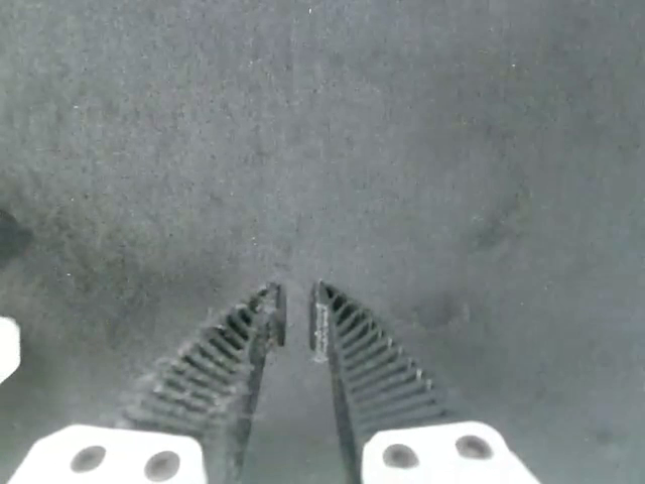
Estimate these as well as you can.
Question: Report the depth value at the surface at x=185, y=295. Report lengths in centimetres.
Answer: 23.2 centimetres

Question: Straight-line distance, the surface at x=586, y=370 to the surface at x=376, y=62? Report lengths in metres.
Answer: 0.206 metres

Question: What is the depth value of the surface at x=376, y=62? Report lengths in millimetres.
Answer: 213 millimetres

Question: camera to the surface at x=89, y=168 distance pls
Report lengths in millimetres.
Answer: 215 millimetres

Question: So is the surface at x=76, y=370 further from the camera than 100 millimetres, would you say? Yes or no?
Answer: Yes

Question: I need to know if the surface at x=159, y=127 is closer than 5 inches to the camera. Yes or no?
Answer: No

